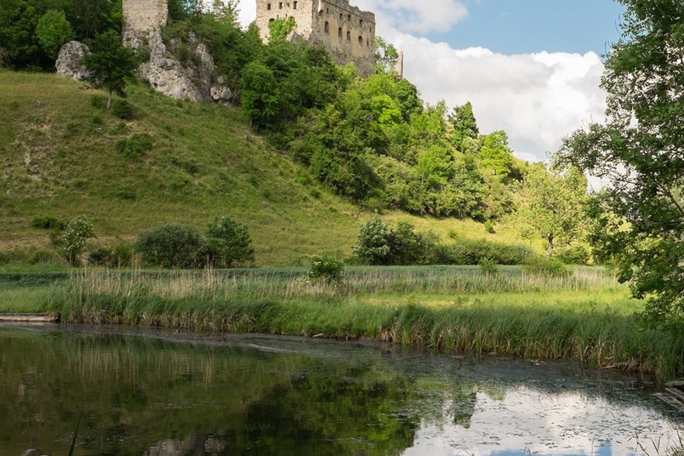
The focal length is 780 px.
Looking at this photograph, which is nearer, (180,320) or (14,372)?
(14,372)

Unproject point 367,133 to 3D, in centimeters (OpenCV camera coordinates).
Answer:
(254, -884, 7309)

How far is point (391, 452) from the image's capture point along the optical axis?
30.9 feet

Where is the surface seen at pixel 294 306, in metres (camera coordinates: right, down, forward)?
(-1.20, 2.07, 21.05)

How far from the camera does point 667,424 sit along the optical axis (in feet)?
32.1

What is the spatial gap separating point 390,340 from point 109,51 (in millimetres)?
50613

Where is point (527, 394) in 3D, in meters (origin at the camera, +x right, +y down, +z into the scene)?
(3.00, 2.68, 12.31)

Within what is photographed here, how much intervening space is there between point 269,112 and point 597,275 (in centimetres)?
4914

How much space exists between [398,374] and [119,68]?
5419 cm

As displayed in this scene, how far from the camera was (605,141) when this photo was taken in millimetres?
10655

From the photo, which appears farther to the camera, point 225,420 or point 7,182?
point 7,182

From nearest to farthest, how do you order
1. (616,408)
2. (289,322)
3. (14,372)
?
(616,408) → (14,372) → (289,322)

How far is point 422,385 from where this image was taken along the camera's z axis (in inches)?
521

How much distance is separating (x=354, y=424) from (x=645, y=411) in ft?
13.5

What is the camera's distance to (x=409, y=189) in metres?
68.2

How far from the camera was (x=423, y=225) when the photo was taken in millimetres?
62729

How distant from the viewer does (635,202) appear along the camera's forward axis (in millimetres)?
10600

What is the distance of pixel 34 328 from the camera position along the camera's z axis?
886 inches

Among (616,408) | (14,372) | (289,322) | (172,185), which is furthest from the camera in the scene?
(172,185)

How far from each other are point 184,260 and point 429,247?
14199 mm

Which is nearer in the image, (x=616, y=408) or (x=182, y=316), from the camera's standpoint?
(x=616, y=408)

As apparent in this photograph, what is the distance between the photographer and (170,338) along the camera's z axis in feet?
67.2

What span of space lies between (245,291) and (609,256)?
13.8 m
